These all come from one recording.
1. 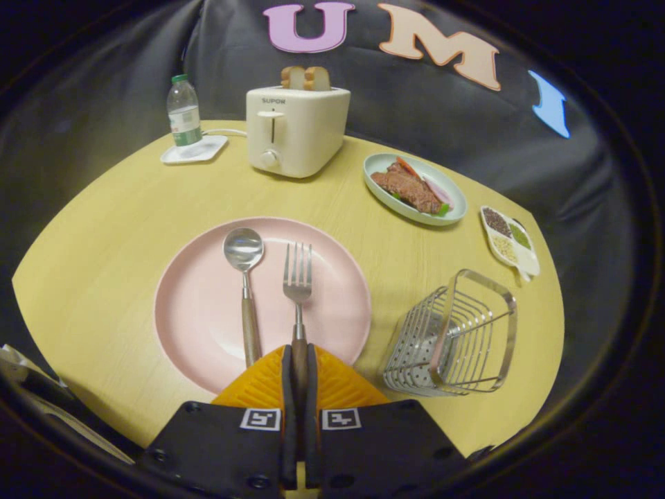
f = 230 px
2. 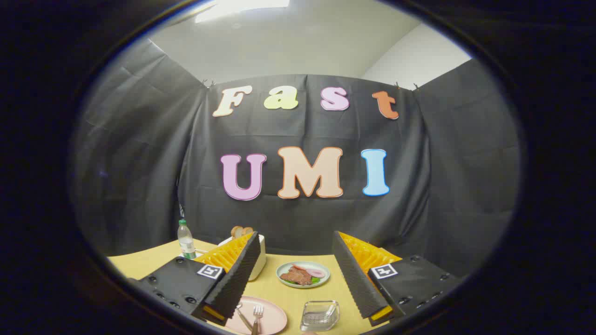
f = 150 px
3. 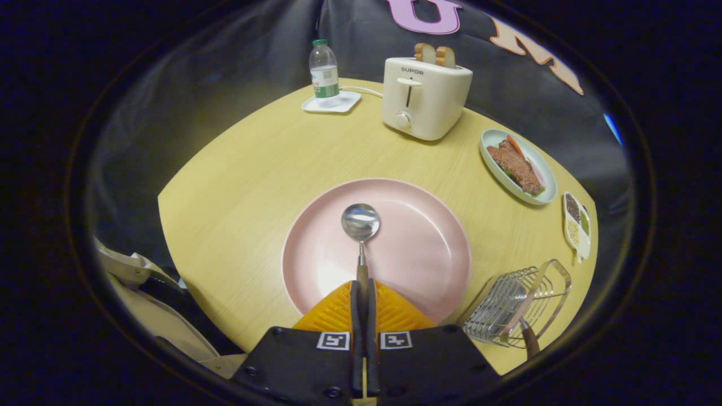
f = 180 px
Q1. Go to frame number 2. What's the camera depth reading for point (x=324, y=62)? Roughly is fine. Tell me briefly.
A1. The camera is separated from point (x=324, y=62) by 63 inches.

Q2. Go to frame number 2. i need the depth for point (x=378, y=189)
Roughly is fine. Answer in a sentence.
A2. The estimated depth of point (x=378, y=189) from the camera is 30 inches.

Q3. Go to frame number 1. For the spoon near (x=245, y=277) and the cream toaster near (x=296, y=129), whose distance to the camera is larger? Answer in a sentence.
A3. Of the spoon near (x=245, y=277) and the cream toaster near (x=296, y=129), the more remote from the camera is the cream toaster.

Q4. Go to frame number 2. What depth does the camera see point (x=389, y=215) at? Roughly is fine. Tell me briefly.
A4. From the lens, point (x=389, y=215) is about 28 inches away.

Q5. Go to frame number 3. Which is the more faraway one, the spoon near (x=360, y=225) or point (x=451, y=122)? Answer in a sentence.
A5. Seen from the camera, of the spoon near (x=360, y=225) and point (x=451, y=122) the further one is point (x=451, y=122).

